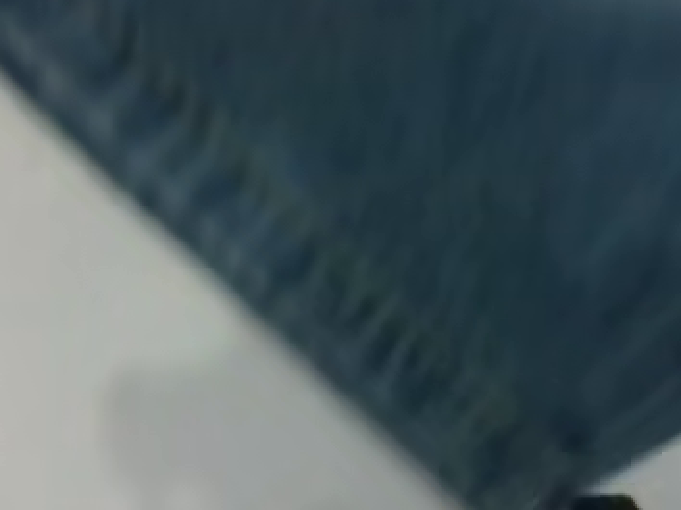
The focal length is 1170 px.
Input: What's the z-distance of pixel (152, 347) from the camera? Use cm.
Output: 22.1
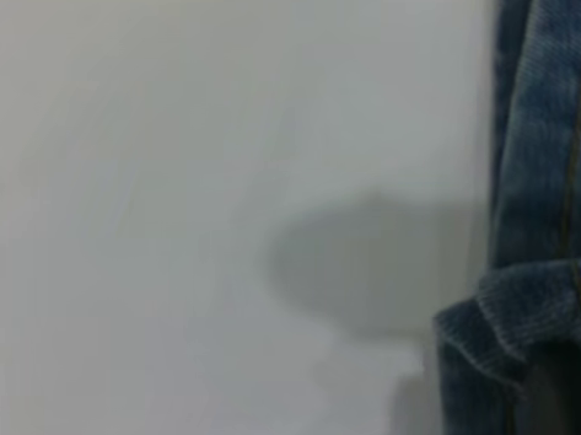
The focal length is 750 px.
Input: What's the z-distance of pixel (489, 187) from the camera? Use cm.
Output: 16.2
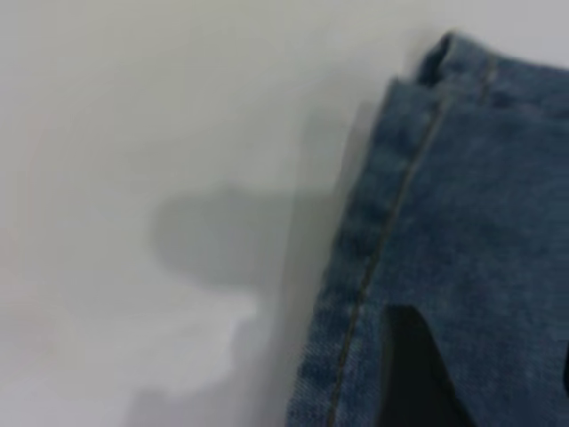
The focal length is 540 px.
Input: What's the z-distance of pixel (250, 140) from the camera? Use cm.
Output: 17.9
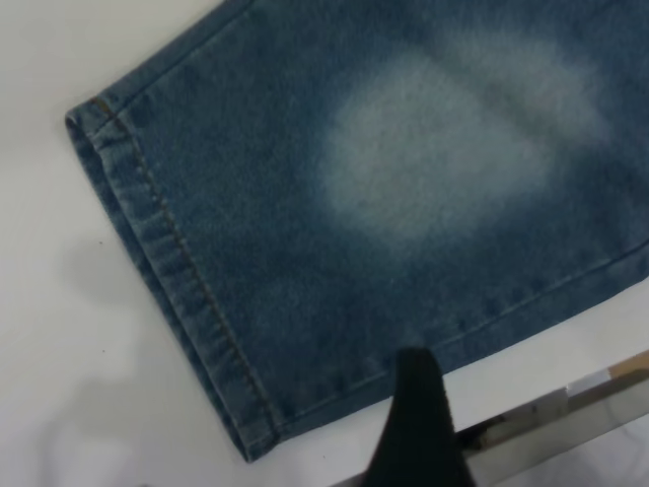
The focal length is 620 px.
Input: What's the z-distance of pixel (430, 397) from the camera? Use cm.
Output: 10.4
